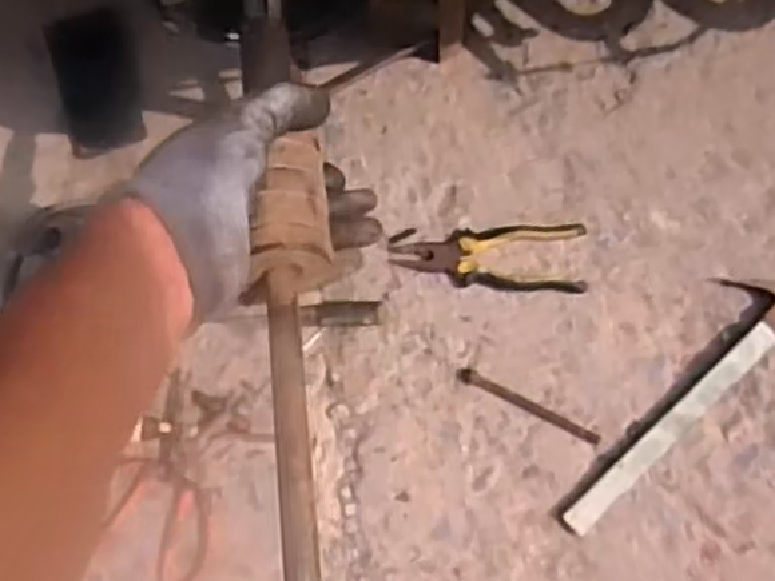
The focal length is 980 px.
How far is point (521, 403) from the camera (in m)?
0.963
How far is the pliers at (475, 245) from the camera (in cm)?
102.1
